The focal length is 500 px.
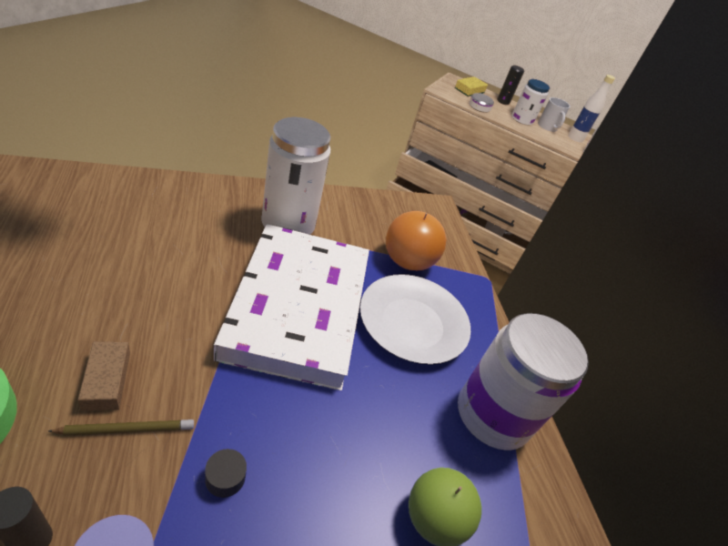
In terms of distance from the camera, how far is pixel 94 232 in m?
0.626

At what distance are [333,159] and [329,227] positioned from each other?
5.704 feet

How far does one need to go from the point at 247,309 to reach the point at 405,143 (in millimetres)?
2276

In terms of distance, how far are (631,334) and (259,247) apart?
558 mm

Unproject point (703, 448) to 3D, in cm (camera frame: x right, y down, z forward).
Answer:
(42.7, 22.0, 62.5)

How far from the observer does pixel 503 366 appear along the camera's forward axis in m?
0.470

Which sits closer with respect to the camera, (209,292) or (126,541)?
(126,541)

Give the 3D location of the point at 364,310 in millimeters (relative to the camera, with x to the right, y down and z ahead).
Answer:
(1, 46, 610)

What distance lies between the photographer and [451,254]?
0.755m

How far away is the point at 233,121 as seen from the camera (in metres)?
2.448

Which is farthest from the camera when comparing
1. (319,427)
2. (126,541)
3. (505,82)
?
(505,82)

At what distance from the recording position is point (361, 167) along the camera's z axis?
240.8 cm

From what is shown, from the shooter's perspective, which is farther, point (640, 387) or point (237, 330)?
point (640, 387)

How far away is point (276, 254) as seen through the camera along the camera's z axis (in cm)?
62.7

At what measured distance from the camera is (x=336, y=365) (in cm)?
52.8

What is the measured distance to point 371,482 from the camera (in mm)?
478

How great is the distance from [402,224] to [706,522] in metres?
0.531
